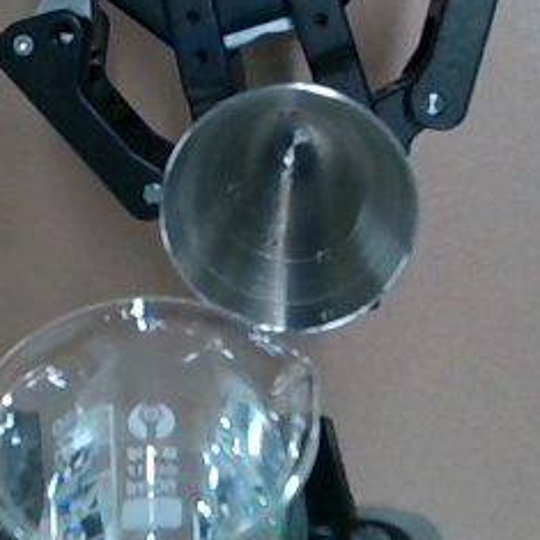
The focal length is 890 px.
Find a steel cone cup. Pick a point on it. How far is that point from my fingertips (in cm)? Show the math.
Where the fingertips would meet: pixel (165, 462), depth ≈ 16.4 cm
Steel cone cup: pixel (292, 212), depth ≈ 15.9 cm
Forward = object depth - fingertip depth = 15.9 - 16.4 = -0.5 cm
Right of the fingertips ≈ 2.3 cm
Down from the fingertips ≈ -4.7 cm
Straight-line distance = √(forward² + right² + down²) = √((-0.5)² + 2.3² + (-4.7)²) = 5.3 cm
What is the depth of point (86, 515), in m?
0.138
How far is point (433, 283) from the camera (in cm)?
31.5
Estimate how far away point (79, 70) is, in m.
0.190
